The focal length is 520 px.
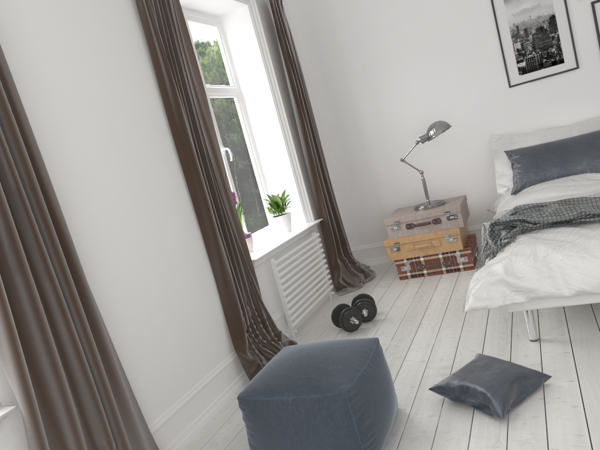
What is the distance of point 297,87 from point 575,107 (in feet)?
7.75

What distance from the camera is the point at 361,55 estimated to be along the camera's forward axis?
4942 mm

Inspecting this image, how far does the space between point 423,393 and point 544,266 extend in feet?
2.82

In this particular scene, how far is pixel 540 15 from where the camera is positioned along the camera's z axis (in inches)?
169

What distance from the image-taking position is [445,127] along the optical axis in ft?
13.9

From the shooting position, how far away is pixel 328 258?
471 cm

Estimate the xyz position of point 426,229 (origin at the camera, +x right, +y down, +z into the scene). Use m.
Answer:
(1.06, 0.04, 4.36)

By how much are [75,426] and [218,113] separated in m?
2.86

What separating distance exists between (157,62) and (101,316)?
4.96 feet

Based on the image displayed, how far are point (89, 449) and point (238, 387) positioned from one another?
1218mm

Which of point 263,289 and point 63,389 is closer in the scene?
point 63,389

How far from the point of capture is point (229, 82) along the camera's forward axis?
453 cm

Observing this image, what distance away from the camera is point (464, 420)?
2222 millimetres

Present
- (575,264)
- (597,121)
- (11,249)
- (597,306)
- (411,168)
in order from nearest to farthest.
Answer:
(11,249)
(575,264)
(597,306)
(597,121)
(411,168)

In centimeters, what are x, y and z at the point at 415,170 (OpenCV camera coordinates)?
(111, -53, 499)

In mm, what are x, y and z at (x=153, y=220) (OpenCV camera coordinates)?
(-786, -24, 2795)

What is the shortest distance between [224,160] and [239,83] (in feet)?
2.80

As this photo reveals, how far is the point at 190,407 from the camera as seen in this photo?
277 cm

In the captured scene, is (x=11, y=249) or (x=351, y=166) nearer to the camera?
(x=11, y=249)

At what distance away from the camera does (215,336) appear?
309cm

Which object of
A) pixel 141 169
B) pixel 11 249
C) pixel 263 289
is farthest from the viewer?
pixel 263 289

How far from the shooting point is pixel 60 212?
2110 mm

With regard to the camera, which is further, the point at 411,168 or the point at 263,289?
the point at 411,168
